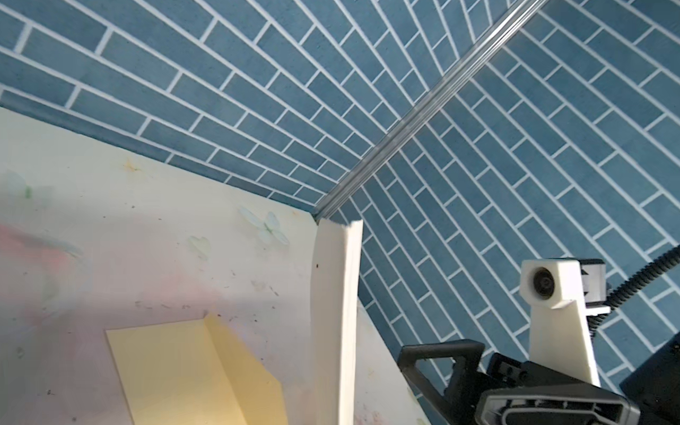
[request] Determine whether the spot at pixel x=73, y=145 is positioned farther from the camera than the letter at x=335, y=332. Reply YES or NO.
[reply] YES
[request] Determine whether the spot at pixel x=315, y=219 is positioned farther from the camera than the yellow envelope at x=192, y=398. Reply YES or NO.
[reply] YES
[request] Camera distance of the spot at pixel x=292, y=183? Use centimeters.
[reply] 82.5 centimeters
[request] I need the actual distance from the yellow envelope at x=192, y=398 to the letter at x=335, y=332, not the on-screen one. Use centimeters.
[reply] 33.3 centimeters
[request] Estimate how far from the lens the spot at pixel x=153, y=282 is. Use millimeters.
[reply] 399 millimeters
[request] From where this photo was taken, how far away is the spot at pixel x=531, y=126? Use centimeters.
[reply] 73.7 centimeters
